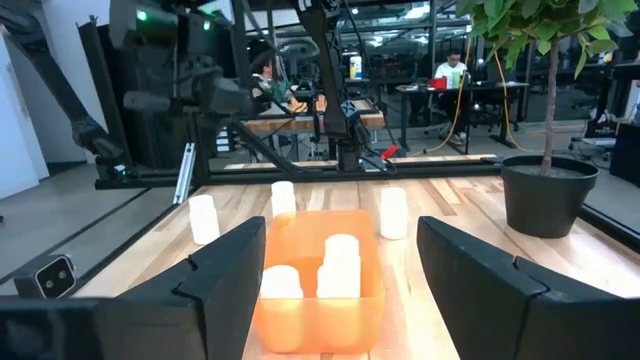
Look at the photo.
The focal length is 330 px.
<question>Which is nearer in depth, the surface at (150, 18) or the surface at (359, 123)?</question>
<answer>The surface at (150, 18).</answer>
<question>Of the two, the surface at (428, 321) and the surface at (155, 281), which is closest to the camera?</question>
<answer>The surface at (155, 281).</answer>
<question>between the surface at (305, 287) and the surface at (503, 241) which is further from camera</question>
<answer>The surface at (503, 241).</answer>
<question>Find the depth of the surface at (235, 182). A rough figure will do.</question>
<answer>0.80 m.</answer>
